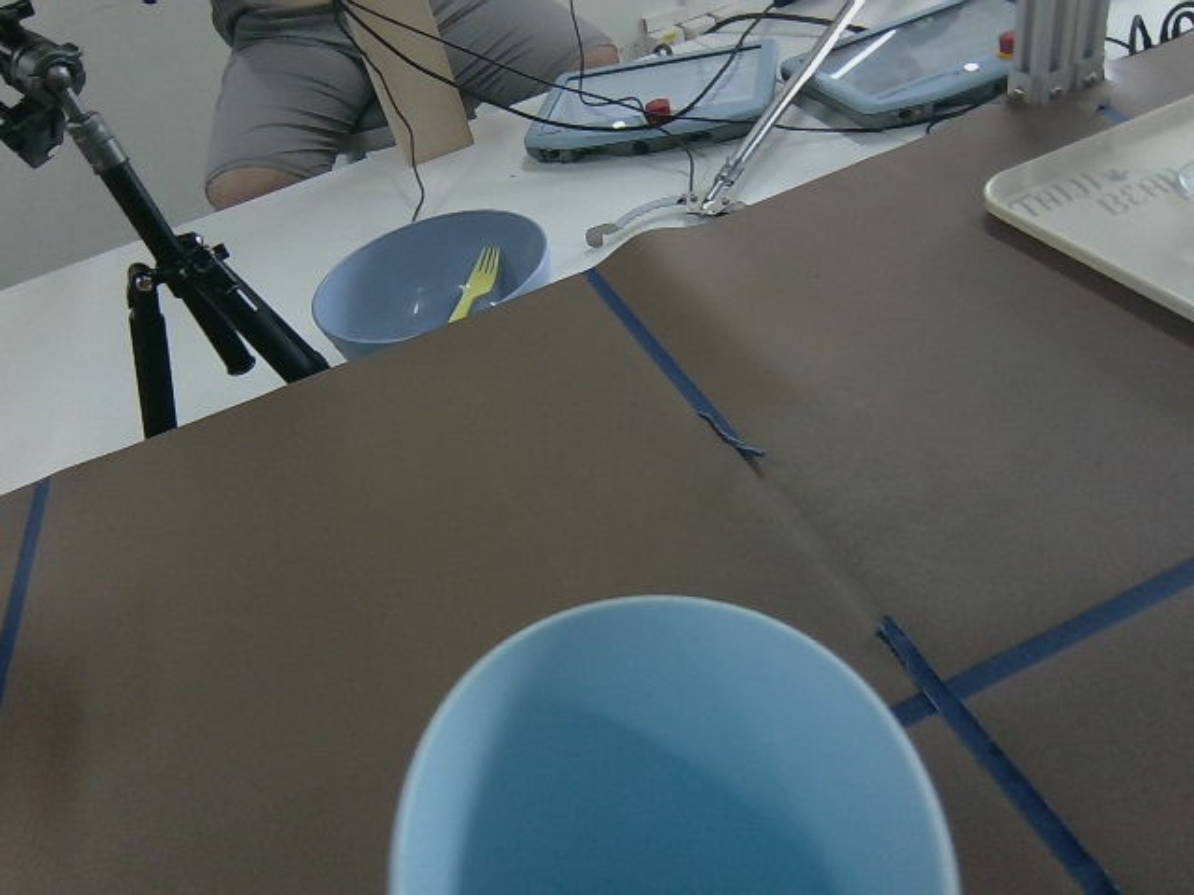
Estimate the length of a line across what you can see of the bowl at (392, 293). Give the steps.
True size ~ 19.4 cm
Opposite edges: (314, 318), (542, 229)
Apparent size = sqrt((542 - 314)**2 + (318 - 229)**2) = 245 px
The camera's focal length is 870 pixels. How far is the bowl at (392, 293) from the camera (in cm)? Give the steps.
Depth = focal length * true size / apparent size = 870 * 19.4 / 245 = 68.9 cm
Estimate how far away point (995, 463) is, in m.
0.414
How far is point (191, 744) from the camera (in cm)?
39.3
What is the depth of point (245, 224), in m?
1.095
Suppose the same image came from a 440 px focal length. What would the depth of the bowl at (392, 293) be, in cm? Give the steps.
Depth = focal length * true size / apparent size = 440 * 19.4 / 245 = 34.8 cm
